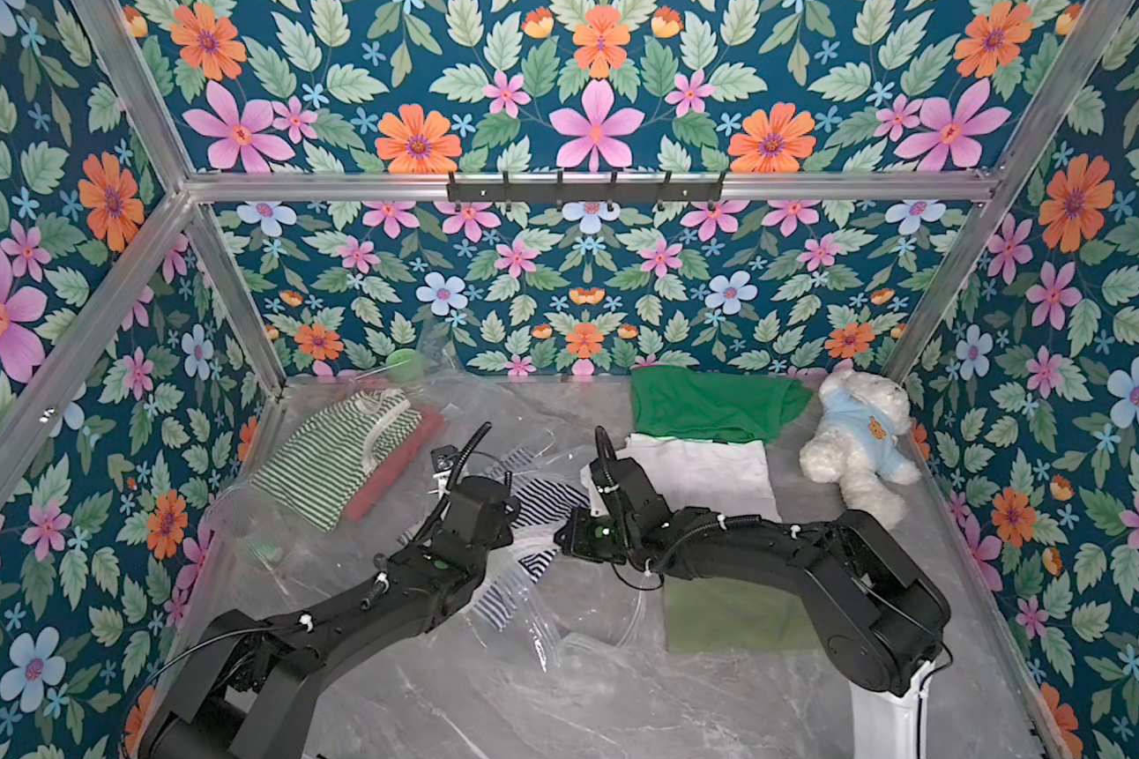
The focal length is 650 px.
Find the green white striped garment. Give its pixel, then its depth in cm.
(316, 471), 103.9 cm
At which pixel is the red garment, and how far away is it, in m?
(403, 451), 1.062 m
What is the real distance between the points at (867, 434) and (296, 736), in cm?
92.3
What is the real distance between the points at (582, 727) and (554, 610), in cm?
16.0
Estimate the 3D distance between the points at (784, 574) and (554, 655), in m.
0.349
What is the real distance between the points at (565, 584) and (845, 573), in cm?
46.9
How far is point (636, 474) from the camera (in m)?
0.774
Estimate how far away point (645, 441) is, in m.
1.113
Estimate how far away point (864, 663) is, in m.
0.521
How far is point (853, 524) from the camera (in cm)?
55.8
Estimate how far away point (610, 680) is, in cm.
87.6
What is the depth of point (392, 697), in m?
0.864
